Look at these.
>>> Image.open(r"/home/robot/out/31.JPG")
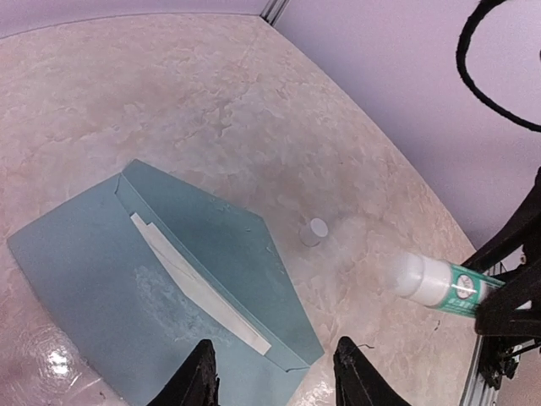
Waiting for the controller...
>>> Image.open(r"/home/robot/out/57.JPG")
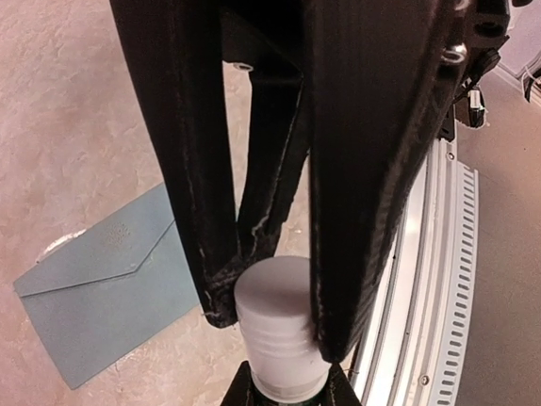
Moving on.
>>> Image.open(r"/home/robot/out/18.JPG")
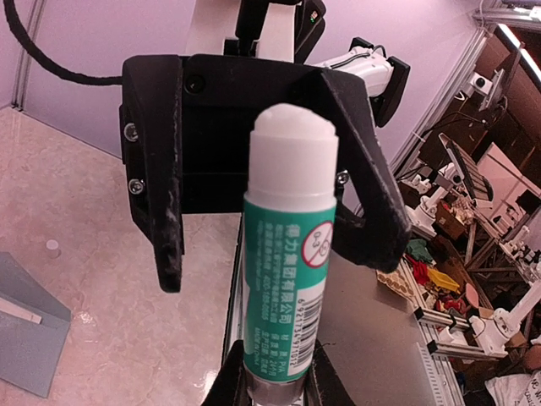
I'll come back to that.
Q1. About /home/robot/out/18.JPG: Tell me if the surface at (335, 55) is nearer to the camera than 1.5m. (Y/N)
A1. Y

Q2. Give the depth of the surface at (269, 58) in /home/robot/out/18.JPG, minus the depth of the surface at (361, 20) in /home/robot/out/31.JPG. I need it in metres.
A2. -0.386m

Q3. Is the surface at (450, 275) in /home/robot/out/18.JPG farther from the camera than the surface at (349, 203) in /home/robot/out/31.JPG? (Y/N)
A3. Y

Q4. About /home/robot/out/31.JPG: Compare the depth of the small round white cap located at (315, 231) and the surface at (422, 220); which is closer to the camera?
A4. the small round white cap located at (315, 231)

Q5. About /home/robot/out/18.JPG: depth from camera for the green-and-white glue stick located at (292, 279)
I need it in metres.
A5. roughly 0.059m

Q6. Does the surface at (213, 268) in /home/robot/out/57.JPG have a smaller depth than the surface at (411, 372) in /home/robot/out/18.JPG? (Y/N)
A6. Y

